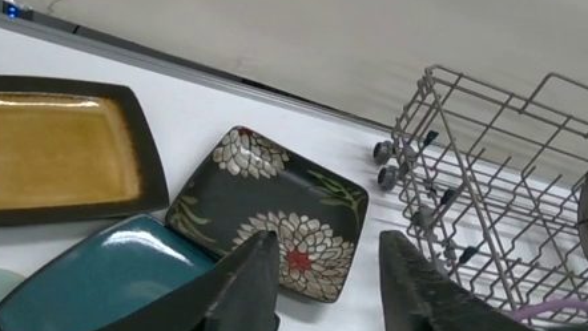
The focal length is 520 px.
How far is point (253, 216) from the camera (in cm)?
56.5
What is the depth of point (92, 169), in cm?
51.8
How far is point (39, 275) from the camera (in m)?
0.400
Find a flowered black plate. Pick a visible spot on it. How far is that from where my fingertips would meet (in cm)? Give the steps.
Where the fingertips would meet: at (326, 238), depth ~ 14.9 cm
Flowered black plate: at (253, 186), depth ~ 59.3 cm
Forward = object depth - fingertip depth = 59.3 - 14.9 = 44.4 cm
Right of the fingertips ~ -10.0 cm
Down from the fingertips ~ -1.1 cm
Straight-line distance = sqrt(forward**2 + right**2 + down**2) = sqrt(44.4**2 + (-10.0)**2 + (-1.1)**2) = 45.5 cm
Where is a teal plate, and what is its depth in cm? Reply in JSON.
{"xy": [135, 261], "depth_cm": 45.0}
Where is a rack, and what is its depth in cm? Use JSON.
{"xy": [516, 253], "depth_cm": 73.1}
